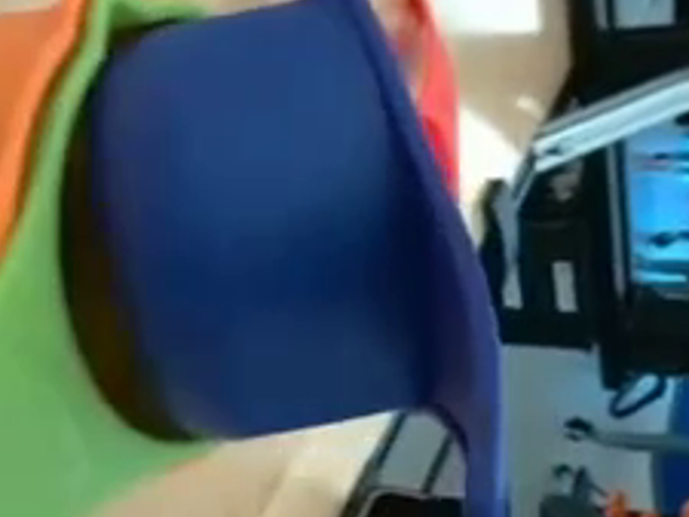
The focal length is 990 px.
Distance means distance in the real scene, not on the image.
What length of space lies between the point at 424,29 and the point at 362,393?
284mm

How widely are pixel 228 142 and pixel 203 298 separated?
0.021m

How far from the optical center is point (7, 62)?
0.512 ft

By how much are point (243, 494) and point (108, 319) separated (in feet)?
0.564

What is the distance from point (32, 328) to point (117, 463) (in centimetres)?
3.1

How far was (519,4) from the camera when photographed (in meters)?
0.556

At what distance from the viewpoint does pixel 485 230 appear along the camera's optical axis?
51.3cm

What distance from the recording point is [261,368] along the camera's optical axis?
0.459 ft

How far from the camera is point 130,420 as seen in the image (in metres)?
0.155

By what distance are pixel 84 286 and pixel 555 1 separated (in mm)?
537

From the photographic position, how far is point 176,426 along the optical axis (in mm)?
158

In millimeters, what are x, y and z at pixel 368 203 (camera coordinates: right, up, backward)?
(3, 7, -130)

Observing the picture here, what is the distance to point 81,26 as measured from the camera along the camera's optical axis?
148 mm

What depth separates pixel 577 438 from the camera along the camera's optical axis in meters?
3.685

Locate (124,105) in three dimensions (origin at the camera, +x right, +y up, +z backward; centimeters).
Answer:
(-3.0, 2.0, -14.1)

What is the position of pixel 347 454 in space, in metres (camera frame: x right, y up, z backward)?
(0.001, -0.074, -0.370)

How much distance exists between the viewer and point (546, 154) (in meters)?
0.604
